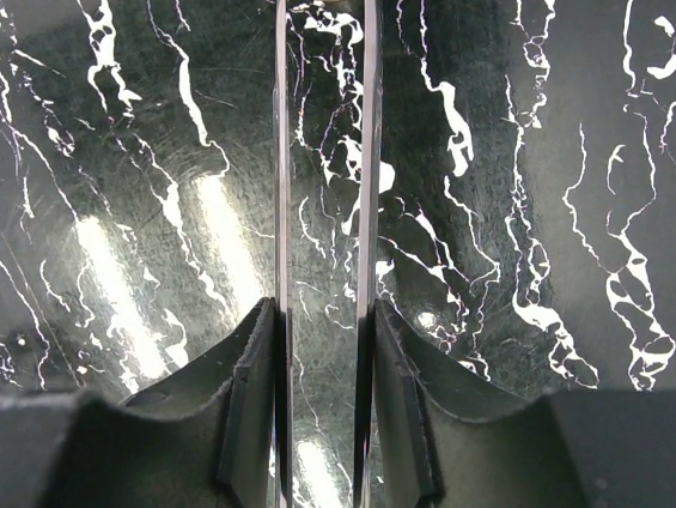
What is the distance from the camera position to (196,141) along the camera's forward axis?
0.908 ft

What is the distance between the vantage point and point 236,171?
28.1 centimetres

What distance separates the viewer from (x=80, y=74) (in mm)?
269

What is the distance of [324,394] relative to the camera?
0.333 meters

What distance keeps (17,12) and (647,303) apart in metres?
0.409

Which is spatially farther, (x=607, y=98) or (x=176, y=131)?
(x=176, y=131)

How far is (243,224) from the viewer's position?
0.961ft

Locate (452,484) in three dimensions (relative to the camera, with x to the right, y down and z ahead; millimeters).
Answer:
(14, 28, 57)

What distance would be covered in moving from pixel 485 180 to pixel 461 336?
0.336ft

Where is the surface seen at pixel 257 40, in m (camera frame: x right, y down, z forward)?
(-0.044, -0.117, 0.253)

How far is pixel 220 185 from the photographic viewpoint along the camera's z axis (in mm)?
285

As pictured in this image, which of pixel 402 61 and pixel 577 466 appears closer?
pixel 577 466

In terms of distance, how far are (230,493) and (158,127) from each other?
0.829 feet

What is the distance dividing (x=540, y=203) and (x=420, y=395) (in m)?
0.228

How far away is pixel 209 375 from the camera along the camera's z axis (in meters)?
0.086

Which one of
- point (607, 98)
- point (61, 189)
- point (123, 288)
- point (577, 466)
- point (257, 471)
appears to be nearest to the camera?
point (577, 466)

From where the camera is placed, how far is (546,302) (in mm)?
293

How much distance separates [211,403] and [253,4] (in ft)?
0.783

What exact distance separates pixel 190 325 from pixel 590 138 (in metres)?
0.274

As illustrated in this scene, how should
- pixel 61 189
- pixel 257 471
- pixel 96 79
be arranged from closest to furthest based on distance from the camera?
1. pixel 257 471
2. pixel 96 79
3. pixel 61 189

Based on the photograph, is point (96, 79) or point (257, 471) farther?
point (96, 79)

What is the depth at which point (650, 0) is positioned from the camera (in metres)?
0.231

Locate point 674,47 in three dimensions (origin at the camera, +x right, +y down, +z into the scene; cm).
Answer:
(17.1, -10.5, 23.7)
